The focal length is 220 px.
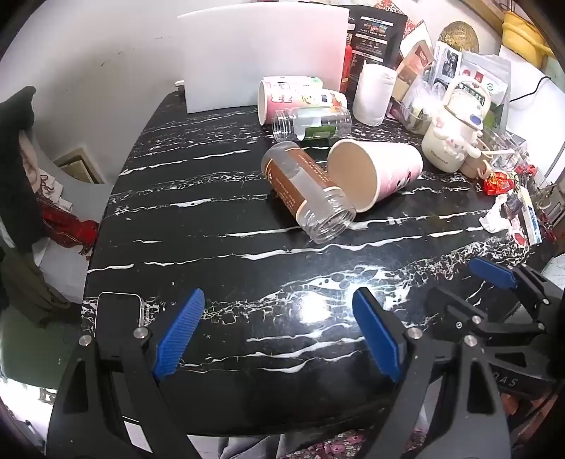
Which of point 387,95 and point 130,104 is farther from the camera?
point 130,104

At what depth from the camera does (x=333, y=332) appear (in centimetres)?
19.2

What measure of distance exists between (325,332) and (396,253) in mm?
133

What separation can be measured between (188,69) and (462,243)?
618 mm

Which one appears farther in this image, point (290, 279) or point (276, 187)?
point (276, 187)

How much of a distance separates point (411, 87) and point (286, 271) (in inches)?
19.70

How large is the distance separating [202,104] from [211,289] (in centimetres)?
41.4

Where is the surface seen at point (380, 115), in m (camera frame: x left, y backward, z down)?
(-0.222, -0.394, -0.242)

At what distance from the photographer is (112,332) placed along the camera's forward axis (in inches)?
6.60

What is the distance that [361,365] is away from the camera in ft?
0.562

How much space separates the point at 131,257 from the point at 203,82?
390mm

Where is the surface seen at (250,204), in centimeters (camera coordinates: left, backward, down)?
(3.6, -27.8, -2.7)

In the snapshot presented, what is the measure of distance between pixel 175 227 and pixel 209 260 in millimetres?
69

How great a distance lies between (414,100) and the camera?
0.362m

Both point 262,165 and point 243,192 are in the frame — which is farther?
point 243,192

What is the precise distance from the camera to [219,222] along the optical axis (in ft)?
0.859

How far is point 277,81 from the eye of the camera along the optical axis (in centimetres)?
34.7

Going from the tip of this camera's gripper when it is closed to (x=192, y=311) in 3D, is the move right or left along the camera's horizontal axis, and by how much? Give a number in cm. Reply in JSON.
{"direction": "left", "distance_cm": 4.4}

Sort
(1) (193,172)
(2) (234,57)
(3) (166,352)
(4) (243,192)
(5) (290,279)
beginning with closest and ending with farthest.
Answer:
(3) (166,352) → (5) (290,279) → (4) (243,192) → (1) (193,172) → (2) (234,57)

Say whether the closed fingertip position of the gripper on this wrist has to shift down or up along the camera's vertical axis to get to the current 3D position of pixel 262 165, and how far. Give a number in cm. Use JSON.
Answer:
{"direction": "up", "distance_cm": 11.1}

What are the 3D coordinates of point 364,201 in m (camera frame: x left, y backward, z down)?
(-0.101, -0.242, -0.029)

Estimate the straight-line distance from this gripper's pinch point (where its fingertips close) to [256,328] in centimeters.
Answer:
9.4

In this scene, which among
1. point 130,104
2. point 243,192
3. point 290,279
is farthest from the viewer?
point 130,104

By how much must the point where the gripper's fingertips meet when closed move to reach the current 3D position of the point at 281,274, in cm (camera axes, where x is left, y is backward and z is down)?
(-0.3, -9.6, 1.7)

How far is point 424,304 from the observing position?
0.203m

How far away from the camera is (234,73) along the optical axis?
378mm

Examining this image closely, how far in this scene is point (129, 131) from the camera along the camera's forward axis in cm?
60.6
